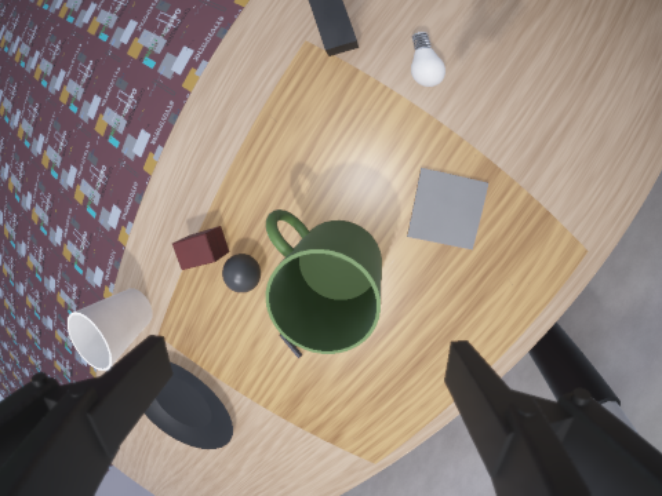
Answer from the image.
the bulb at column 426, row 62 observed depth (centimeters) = 24.7
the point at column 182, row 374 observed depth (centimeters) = 42.1
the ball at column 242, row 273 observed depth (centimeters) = 32.4
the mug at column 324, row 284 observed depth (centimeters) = 35.2
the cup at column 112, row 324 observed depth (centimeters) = 32.6
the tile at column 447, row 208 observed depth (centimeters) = 30.8
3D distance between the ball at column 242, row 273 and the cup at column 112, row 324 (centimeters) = 18.5
